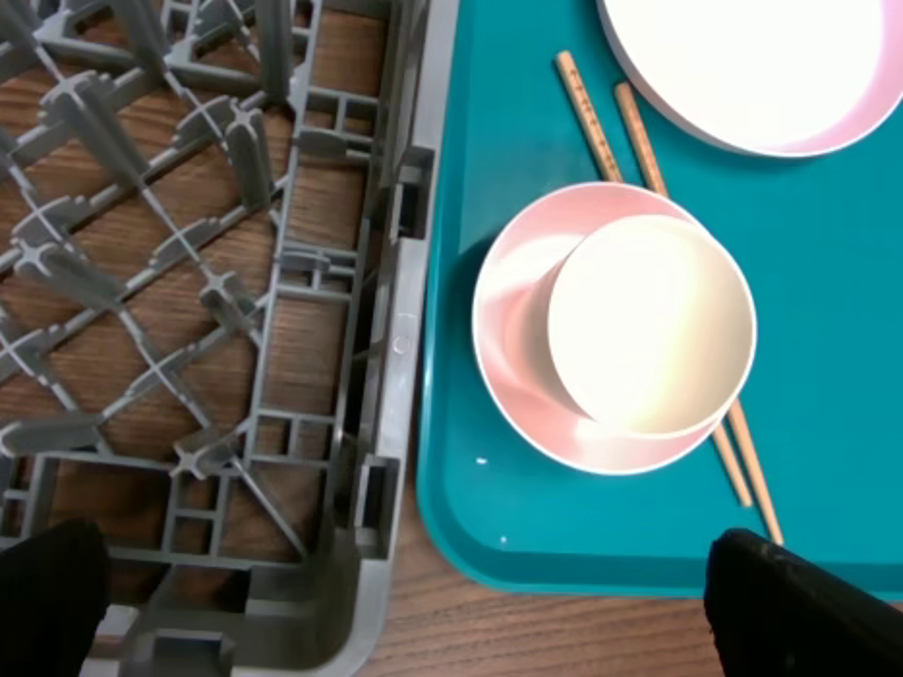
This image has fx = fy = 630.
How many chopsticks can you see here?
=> Two chopsticks
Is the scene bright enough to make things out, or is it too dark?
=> It is bright enough to make things out clearly.
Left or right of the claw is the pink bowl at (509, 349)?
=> right
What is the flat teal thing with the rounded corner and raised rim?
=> It is a tray.
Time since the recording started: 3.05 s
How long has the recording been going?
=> The recording has been going for 3.05 s.
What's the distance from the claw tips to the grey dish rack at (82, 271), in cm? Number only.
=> 16.3
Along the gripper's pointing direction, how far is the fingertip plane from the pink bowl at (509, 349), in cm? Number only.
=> 14.8
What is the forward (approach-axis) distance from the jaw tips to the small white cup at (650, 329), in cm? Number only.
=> 12.9
